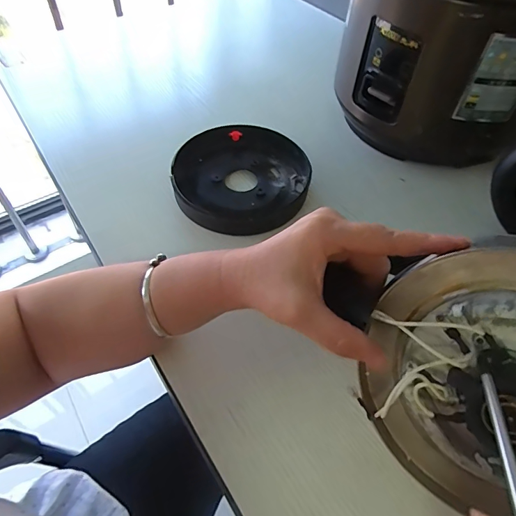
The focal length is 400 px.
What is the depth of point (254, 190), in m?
0.45
